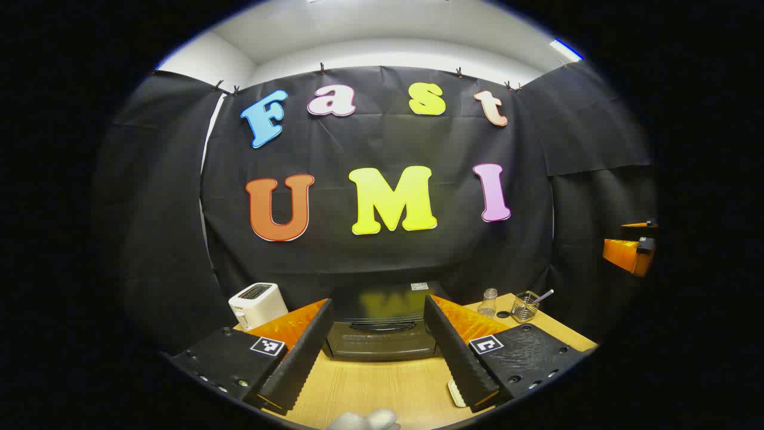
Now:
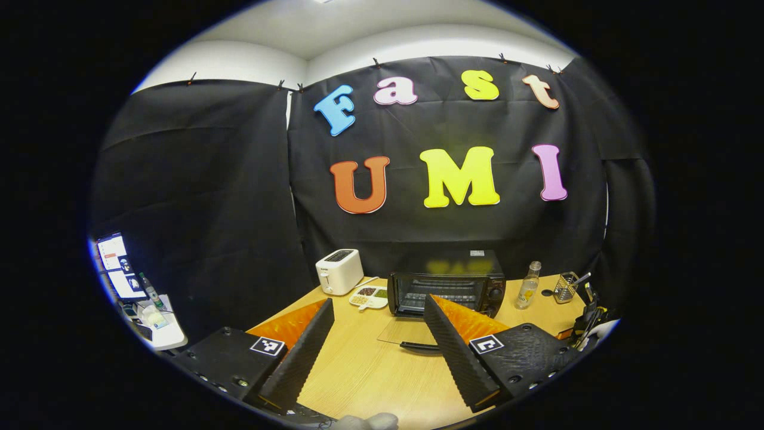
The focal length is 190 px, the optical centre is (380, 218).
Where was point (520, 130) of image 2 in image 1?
[462, 149]
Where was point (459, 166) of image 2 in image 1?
[393, 187]
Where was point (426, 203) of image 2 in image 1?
[354, 229]
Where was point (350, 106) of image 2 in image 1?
[279, 114]
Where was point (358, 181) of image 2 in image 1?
[277, 203]
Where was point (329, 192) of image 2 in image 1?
[243, 215]
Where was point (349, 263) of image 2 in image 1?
[268, 300]
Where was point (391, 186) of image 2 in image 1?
[315, 210]
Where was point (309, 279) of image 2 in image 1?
[227, 315]
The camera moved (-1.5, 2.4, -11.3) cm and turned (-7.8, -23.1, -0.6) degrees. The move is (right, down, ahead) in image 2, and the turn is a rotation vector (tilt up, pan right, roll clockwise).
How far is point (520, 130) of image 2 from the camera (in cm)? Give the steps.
In image 1: (462, 149)
Lens distortion: too large to triangulate
Depth by eye ≈ 57.6 cm
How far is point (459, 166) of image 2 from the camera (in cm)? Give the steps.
In image 1: (393, 187)
Lens distortion: too large to triangulate
Depth by eye ≈ 70.9 cm
